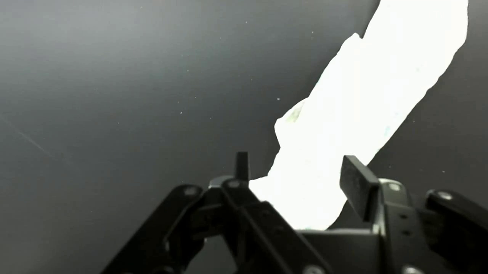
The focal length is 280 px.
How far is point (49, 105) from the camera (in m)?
0.40
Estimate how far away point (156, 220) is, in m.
0.10
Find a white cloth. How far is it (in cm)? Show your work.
Location: (387, 66)
Edge pixels: (323, 72), (398, 127)
Apparent size = sqrt((398 - 323)**2 + (127 - 72)**2) = 93 px
Real size ~ 9.2 cm
Depth = focal length * real size / apparent size = 280 * 9.2 / 93 = 27.7 cm
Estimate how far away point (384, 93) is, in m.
0.27
